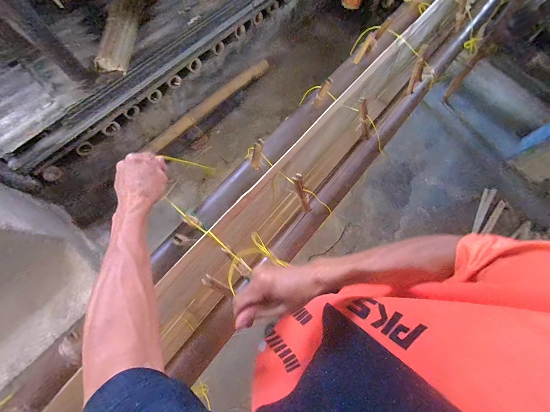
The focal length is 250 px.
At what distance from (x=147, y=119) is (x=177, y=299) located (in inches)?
43.27

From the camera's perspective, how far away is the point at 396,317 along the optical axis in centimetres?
26.8

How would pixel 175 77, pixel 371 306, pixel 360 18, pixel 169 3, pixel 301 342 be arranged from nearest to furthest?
pixel 371 306 < pixel 301 342 < pixel 169 3 < pixel 175 77 < pixel 360 18

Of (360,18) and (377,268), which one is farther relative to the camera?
(360,18)

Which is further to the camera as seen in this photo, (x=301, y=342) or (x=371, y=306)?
(x=301, y=342)

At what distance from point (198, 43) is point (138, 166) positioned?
1.135 m

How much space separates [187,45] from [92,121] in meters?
0.553

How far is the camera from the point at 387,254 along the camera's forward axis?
1.060 feet

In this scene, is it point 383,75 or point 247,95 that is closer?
point 383,75

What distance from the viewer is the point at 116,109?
3.846ft

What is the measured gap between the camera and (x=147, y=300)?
26.8 centimetres

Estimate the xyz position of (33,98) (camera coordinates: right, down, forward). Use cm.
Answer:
(-92.7, -41.0, 98.6)

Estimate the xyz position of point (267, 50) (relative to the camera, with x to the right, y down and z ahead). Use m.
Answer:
(-0.043, -0.940, 1.536)

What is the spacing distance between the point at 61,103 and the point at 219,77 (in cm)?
74.1

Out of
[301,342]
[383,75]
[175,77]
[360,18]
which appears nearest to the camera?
[301,342]

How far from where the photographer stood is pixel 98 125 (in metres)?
1.148

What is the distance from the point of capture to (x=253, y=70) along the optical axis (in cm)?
143.0

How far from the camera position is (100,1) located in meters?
0.984

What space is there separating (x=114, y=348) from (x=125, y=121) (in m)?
1.273

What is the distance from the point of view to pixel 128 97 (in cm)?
118.2

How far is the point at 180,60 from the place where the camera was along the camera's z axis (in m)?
1.233

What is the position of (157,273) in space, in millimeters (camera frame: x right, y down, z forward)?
(-173, 99, 373)

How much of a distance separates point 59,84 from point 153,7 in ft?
1.636
